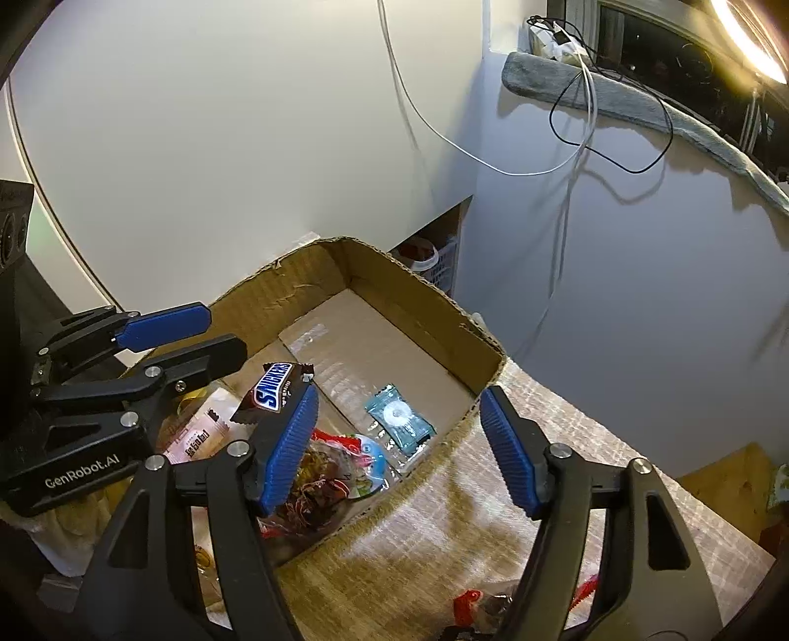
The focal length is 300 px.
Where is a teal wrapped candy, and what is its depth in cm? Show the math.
Pixel: (400, 417)
Opposite edges: (385, 432), (412, 407)
Apparent size = sqrt((412 - 385)**2 + (432 - 407)**2) = 37 px
True size ~ 2.3 cm
Depth = focal length * true size / apparent size = 300 * 2.3 / 37 = 18.6 cm
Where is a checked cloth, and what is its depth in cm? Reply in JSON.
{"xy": [469, 503], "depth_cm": 15.9}
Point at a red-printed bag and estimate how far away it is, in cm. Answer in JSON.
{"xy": [336, 474], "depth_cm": 13.5}
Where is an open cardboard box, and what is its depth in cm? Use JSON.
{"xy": [424, 291], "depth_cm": 19.2}
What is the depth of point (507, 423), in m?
0.089
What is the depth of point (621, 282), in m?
0.452
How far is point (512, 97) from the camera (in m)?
0.400
